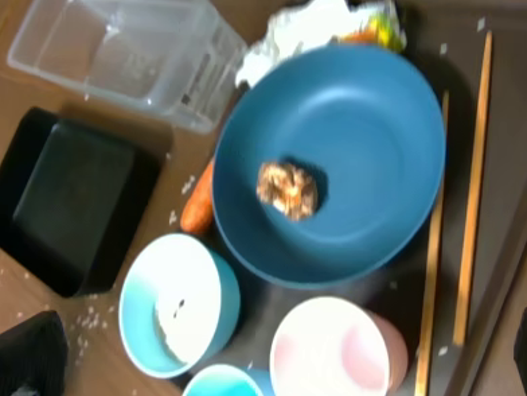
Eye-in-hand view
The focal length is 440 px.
For a time-of-flight sensor at the lens, would the pink cup at x=339, y=363 or the carrot at x=198, y=214 return its echo earlier? Answer the carrot at x=198, y=214 or the pink cup at x=339, y=363.

The pink cup.

If a vertical line swept across the image from right to left, which would it hit last: the chopstick at x=467, y=263 or the carrot at x=198, y=214?

The carrot.

After a horizontal flip of the image, would the carrot at x=198, y=214 sit on the left side of the pink cup at x=339, y=363?

No.

With equal real widths, which would appear wider in the image: the pink cup at x=339, y=363 or the carrot at x=198, y=214?

The pink cup.

If the picture were gradually cropped from its right side, which of the chopstick at x=467, y=263 or the pink cup at x=339, y=363 would survive longer?

The pink cup.

